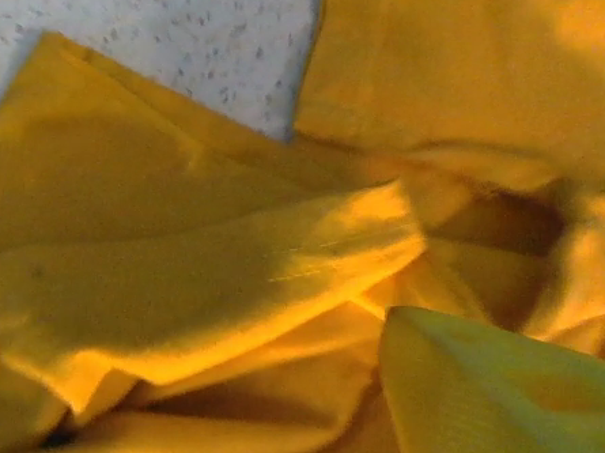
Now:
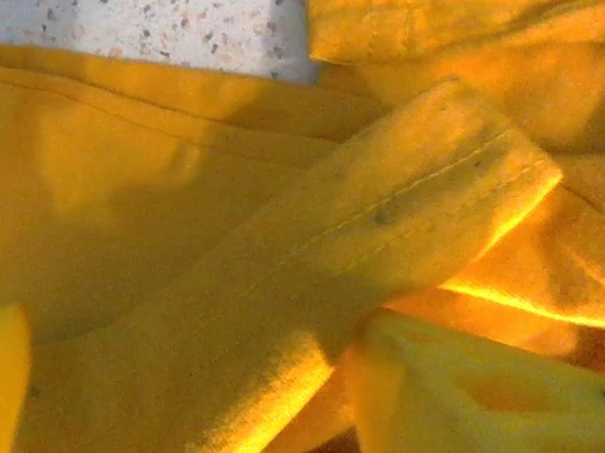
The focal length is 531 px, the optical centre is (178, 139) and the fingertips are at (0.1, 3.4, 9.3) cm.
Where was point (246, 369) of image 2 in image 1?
[223, 311]
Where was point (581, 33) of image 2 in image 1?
[450, 165]
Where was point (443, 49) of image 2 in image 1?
[373, 148]
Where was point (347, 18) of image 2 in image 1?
[322, 110]
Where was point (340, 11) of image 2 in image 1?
[319, 104]
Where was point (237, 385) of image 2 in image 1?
[213, 318]
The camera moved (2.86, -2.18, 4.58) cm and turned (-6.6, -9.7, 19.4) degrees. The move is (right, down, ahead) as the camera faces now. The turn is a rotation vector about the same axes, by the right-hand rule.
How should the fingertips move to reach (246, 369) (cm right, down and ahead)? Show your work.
Same point in image 1: (223, 311)
Lens distortion: small
With the camera's turn undone = (223, 311) rotated by (6.6, 9.7, -19.4) degrees = (357, 212)
Disparity in y = 212 - 369 = -157 px
Pixels from centre = 212 - 139 = 73 px
Depth = (focal length × move down - pixels from centre × move ahead) / disparity = (531 × (-2.18) - 73 × 4.58) / (-157) = (-1157.58 - 334.34) / (-157) = -1491.92 / (-157) = 9.5 cm
Right of the camera = (x - centre x) × depth / focal length = (246 - 178) × 9.5 / 531 = 1.2 cm
Down from the camera = (y - centre y) × depth / focal length = (369 - 139) × 9.5 / 531 = 4.1 cm
Offset = (right, down, depth) - fingertips = (1.2, 4.1, 9.5) - (0.1, 3.4, 9.3) = (1.1, 0.7, 0.2) cm
Would closing now pinch that exact spot? yes
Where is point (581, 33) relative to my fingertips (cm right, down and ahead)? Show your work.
Same point in image 1: (450, 165)
Lens distortion: small
With the camera's turn undone = (450, 165) rotated by (6.6, 9.7, -19.4) degrees = (559, -15)
Disparity in y = -15 - 33 = -48 px
Pixels from centre = -15 - 139 = -154 px
Depth = (focal length × move down - pixels from centre × move ahead) / disparity = (531 × (-2.18) - (-154) × 4.58) / (-48) = (-1157.58 - (-705.32)) / (-48) = -452.26 / (-48) = 9.4 cm
Right of the camera = (x - centre x) × depth / focal length = (581 - 178) × 9.4 / 531 = 7.1 cm
Down from the camera = (y - centre y) × depth / focal length = (33 - 139) × 9.4 / 531 = -1.9 cm
Offset = (right, down, depth) - fingertips = (7.1, -1.9, 9.4) - (0.1, 3.4, 9.3) = (7.0, -5.3, 0.1) cm
Would closing now pinch that exact spot? no
